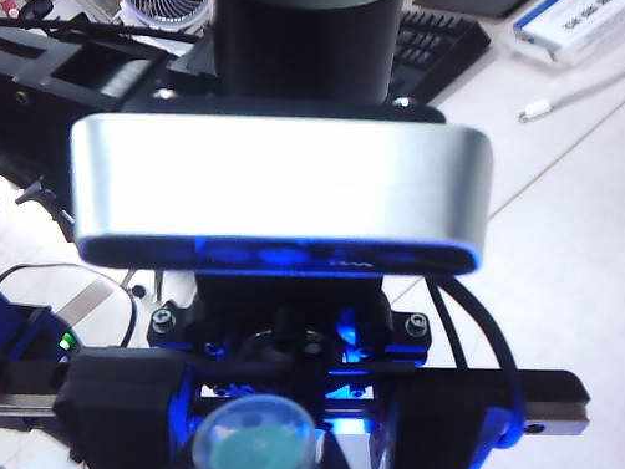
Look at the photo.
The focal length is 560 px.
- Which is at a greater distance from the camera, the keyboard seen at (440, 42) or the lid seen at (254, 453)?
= keyboard
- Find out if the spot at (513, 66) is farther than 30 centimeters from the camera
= yes
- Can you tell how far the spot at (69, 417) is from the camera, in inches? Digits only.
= 5.1
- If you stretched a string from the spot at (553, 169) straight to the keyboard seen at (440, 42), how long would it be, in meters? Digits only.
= 0.235
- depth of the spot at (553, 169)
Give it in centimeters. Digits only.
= 41.6
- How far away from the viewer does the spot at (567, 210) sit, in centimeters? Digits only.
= 38.0
